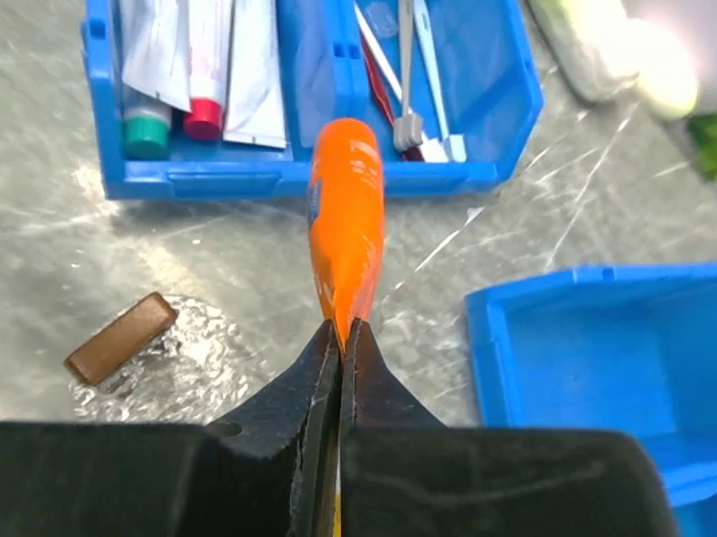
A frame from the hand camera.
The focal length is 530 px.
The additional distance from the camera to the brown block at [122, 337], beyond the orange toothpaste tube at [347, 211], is 12 cm.
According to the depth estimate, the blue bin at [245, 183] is 37 cm from the camera.
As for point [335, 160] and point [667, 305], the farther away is point [667, 305].
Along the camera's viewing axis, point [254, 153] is 42 cm out.
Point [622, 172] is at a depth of 56 cm.
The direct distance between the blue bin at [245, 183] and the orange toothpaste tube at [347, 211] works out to 22 cm.
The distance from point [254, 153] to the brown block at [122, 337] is 19 cm.
